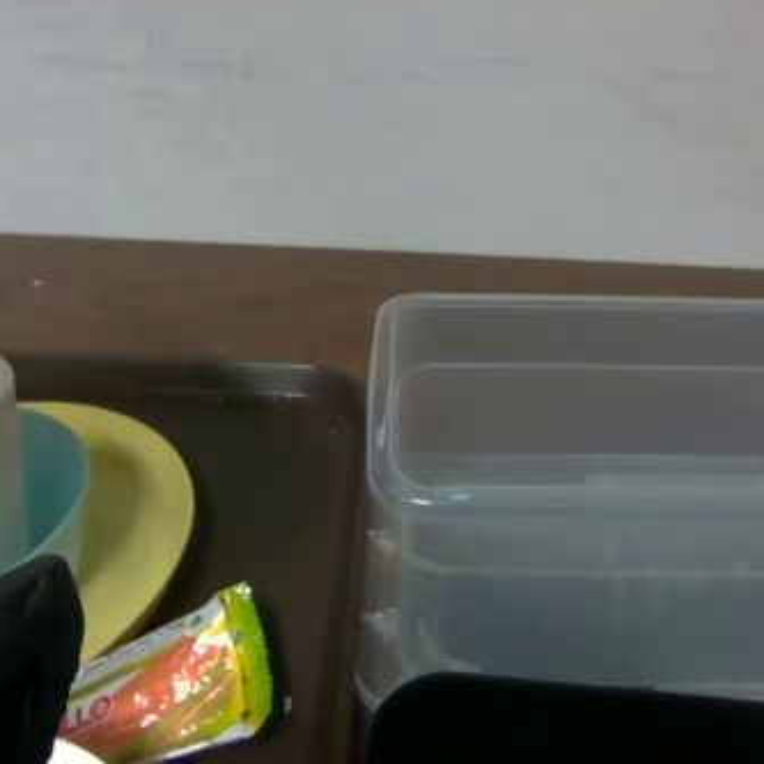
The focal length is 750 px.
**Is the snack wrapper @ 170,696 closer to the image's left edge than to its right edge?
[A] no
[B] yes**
[B]

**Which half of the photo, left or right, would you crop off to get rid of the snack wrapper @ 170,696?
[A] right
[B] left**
[B]

